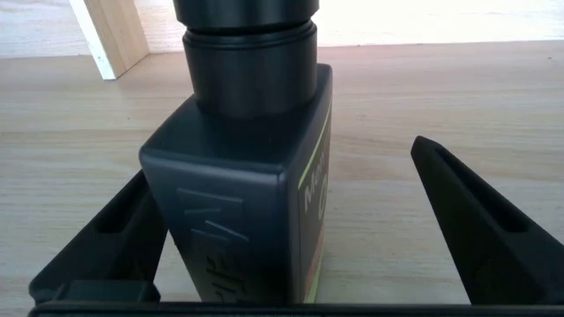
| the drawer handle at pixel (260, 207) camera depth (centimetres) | no drawer handle visible |
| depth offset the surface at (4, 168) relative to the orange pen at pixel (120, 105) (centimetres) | no orange pen in view |
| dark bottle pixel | (238, 230) |
